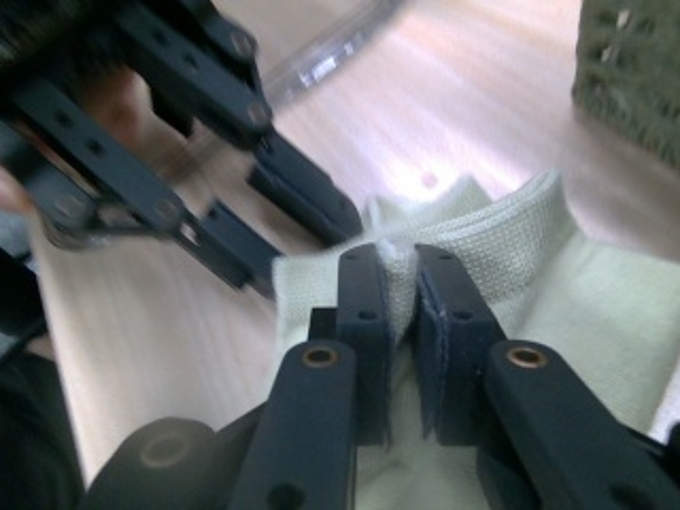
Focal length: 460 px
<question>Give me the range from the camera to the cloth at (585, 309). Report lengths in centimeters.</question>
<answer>Roughly 9.8 cm.</answer>
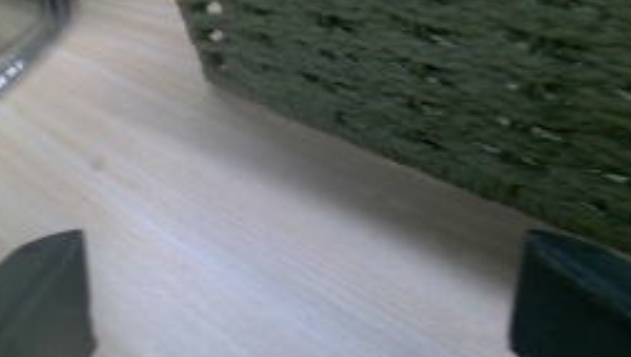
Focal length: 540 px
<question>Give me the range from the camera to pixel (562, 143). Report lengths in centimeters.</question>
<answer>Roughly 13.2 cm.</answer>
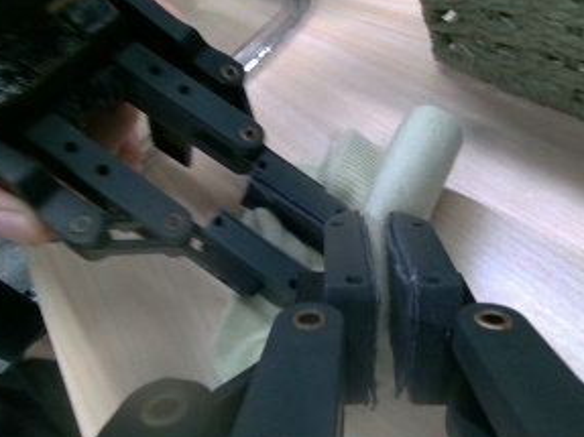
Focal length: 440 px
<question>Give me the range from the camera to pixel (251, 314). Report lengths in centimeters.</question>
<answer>Roughly 13.7 cm.</answer>
